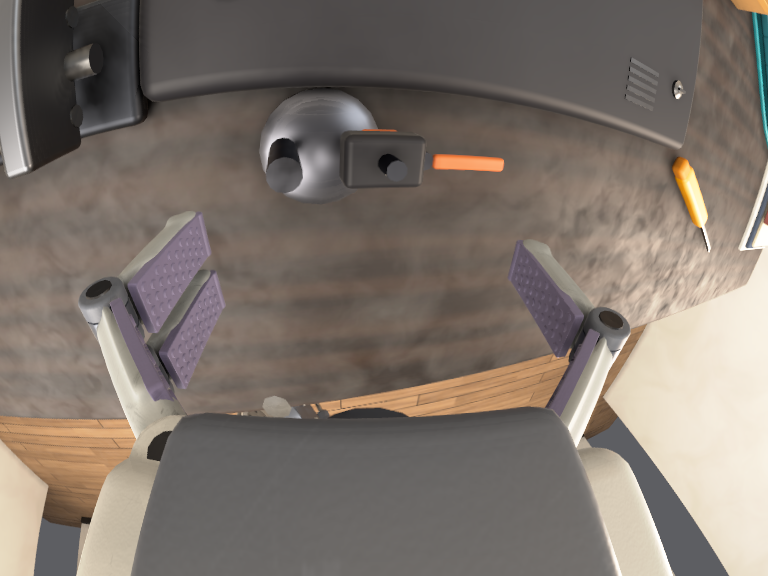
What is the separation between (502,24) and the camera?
0.508 ft

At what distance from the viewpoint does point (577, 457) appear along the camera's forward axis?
0.020 metres

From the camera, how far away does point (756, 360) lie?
117.4cm

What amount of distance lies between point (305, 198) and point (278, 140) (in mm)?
41

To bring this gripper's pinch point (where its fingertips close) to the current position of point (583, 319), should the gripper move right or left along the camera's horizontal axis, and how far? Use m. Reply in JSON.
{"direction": "right", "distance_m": 0.071}

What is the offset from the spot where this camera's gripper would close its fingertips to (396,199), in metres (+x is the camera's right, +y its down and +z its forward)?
(0.016, -0.048, 0.097)

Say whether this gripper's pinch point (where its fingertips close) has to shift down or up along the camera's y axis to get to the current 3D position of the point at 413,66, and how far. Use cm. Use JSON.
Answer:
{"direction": "up", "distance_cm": 10.7}

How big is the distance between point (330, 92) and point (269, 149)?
4.7 centimetres

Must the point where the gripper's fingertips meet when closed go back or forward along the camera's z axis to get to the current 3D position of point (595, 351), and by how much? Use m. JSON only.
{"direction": "back", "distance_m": 0.052}

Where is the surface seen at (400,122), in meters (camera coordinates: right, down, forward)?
(0.010, -0.103, 0.200)

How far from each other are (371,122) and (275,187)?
8.3 centimetres

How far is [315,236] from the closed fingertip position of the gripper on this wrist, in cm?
10.5

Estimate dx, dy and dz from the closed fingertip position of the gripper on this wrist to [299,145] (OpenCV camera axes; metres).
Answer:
(-0.040, -0.069, 0.050)

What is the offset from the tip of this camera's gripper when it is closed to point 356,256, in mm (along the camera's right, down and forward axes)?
(-11, -11, 113)

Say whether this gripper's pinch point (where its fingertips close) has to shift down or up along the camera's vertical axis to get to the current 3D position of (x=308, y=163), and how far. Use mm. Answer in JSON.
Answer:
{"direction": "up", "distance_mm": 61}

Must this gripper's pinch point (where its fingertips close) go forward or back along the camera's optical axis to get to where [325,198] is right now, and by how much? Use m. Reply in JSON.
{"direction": "forward", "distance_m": 0.074}

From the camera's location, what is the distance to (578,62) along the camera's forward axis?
0.580ft

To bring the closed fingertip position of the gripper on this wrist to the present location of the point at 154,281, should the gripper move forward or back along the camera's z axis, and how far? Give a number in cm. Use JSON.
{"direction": "back", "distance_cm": 4.7}

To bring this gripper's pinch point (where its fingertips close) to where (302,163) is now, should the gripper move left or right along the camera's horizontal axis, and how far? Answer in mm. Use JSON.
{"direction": "left", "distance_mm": 39}

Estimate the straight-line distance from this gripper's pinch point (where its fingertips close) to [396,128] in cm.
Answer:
11.3
